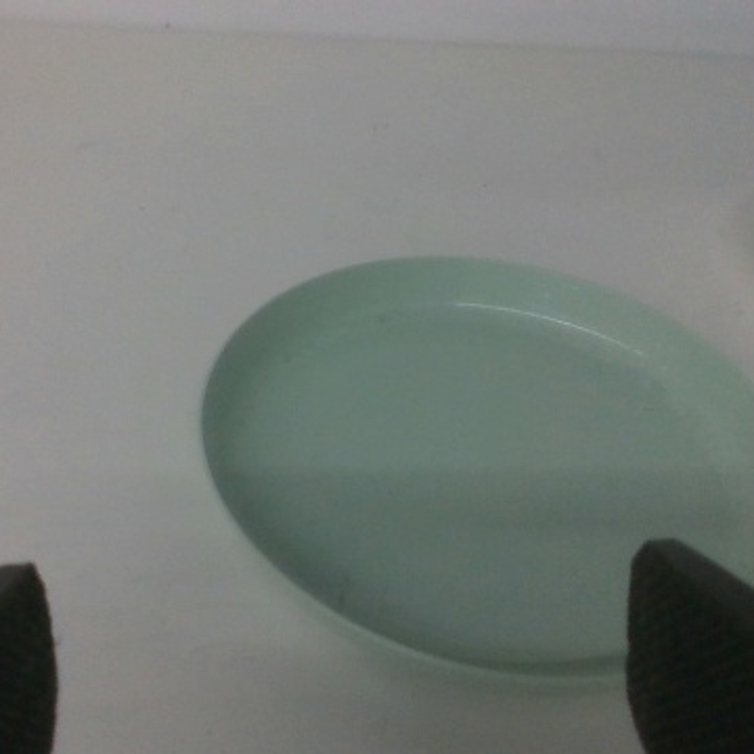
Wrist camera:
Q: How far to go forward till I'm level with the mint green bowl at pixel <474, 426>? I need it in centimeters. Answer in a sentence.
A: I'd say 18.7 centimetres.
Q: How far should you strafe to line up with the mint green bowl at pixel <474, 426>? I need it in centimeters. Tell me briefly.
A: Should be 4.8 centimetres right.
